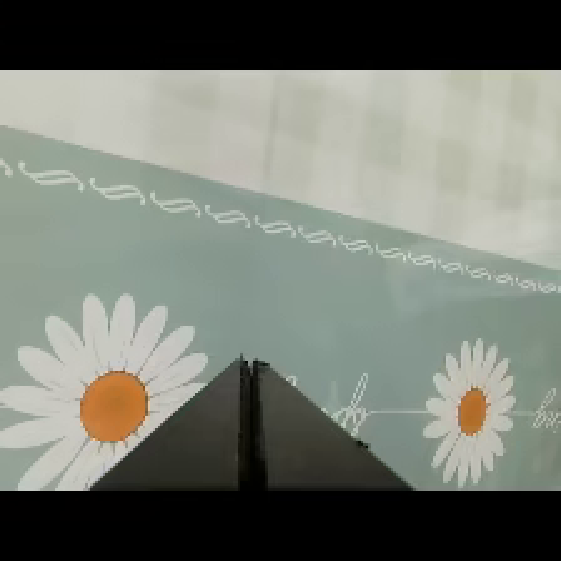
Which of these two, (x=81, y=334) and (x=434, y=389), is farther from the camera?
(x=434, y=389)

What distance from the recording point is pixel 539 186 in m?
0.534

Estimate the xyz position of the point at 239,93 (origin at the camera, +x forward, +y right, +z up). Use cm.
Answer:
(35.4, -1.3, 11.6)

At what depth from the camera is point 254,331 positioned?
1.220 feet

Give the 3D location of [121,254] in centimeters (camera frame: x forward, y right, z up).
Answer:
(32.0, -7.4, 1.9)

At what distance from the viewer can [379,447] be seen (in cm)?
44.3

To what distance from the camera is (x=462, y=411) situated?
0.496 meters

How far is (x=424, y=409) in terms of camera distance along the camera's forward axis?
1.535 ft

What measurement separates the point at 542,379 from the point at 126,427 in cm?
40.6

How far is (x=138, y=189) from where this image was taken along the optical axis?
0.323 meters

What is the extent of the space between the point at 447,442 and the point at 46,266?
0.347 metres

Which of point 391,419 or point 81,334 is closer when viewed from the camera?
point 81,334

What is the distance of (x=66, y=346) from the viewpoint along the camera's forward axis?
1.004 ft

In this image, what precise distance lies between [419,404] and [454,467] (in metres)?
0.076

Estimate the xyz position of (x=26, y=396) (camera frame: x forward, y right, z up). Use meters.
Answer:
(0.296, -0.116, -0.053)

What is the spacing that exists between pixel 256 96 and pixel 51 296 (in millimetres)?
169

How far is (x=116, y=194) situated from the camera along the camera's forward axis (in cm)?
31.6

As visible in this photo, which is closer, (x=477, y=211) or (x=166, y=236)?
(x=166, y=236)

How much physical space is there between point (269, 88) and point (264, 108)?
0.013m

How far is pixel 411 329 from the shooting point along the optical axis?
45.3 cm

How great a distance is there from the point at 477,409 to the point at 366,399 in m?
0.132
